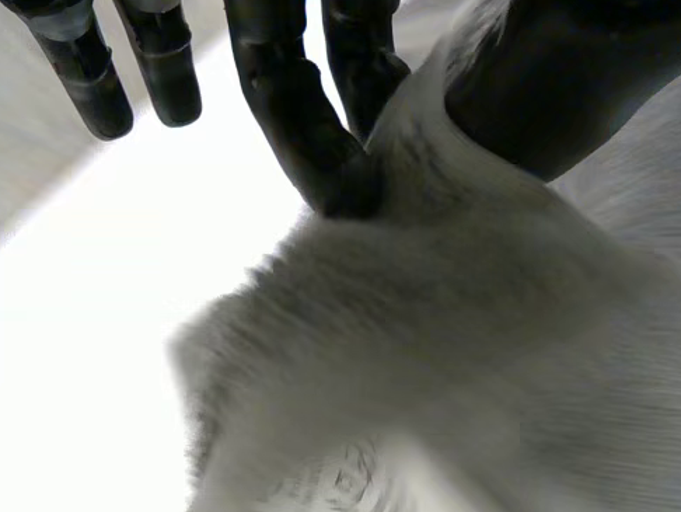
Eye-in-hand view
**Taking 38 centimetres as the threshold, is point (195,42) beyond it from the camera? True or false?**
true

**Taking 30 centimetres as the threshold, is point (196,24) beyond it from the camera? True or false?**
true

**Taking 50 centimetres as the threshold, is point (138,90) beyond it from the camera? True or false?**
true

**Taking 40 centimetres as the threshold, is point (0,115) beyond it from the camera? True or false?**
true

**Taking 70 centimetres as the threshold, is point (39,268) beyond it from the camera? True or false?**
false

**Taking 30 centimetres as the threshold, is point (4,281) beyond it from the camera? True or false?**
true

